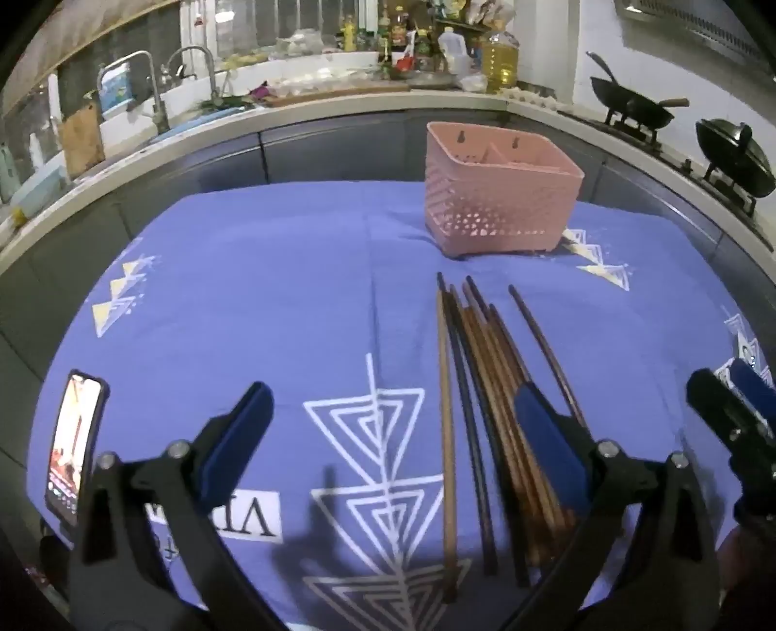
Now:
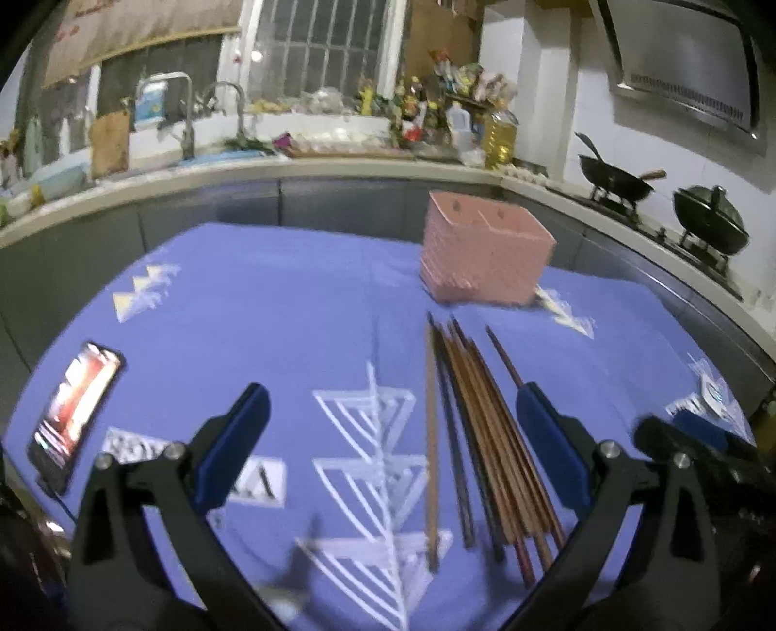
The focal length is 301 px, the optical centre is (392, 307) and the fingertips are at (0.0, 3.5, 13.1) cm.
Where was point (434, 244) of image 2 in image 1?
[438, 188]
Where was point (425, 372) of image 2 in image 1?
[437, 356]
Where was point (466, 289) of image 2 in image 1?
[482, 239]
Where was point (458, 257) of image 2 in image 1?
[469, 201]
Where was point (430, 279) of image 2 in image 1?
[438, 230]
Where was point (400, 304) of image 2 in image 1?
[405, 267]
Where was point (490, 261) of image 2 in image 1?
[507, 203]
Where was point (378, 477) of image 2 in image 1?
[384, 502]
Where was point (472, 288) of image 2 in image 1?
[489, 237]
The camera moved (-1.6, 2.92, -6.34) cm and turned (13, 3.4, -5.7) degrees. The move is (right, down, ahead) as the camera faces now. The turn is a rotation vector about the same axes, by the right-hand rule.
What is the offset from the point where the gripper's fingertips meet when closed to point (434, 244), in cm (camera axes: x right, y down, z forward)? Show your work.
Same point in image 1: (438, 188)
Lens distortion: too large to triangulate
Estimated depth ≈ 36.4 cm
Right of the camera ≈ 5.2 cm
Down from the camera ≈ -7.8 cm
From the fingertips = (right, down, depth) - fingertips = (5.2, -7.8, 36.4) - (0.0, 3.5, 13.1) = (5.2, -11.3, 23.3) cm
Would the fingertips close on that exact spot? no
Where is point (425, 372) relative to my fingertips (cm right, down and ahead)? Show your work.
Same point in image 1: (437, 356)
Lens distortion: small
With the camera's turn undone = (437, 356) rotated by (-13, -3.4, 5.7) degrees = (412, 433)
Disparity in y = 433 - 372 = 61 px
Pixels from centre = 433 - 307 = 126 px
Depth = (focal length * move down - pixels from centre * move ahead) / disparity = (301 * 2.92 - 126 * (-6.34)) / 61 = (878.92 - (-798.84)) / 61 = 1677.76 / 61 = 27.5 cm
Right of the camera = (x - centre x) * depth / focal length = (425 - 392) * 27.5 / 301 = 3.0 cm
Down from the camera = (y - centre y) * depth / focal length = (372 - 307) * 27.5 / 301 = 5.9 cm
From the fingertips = (right, down, depth) - fingertips = (3.0, 5.9, 27.5) - (0.0, 3.5, 13.1) = (3.0, 2.4, 14.4) cm
Would the fingertips close on that exact spot? no
